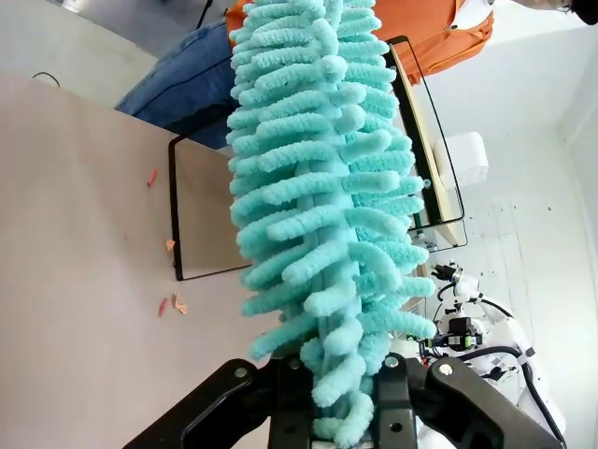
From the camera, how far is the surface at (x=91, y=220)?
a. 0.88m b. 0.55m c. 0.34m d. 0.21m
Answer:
c
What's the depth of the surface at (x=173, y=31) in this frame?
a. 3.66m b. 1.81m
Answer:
b
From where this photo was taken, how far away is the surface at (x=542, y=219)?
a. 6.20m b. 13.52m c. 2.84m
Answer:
c
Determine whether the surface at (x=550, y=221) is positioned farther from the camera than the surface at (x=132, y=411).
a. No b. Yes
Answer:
b
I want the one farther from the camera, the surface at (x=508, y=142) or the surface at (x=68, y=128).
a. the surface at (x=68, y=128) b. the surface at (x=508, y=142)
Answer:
b
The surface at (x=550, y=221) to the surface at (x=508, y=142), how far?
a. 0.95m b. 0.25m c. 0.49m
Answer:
a
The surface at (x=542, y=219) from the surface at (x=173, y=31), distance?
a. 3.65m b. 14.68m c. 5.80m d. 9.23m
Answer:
a
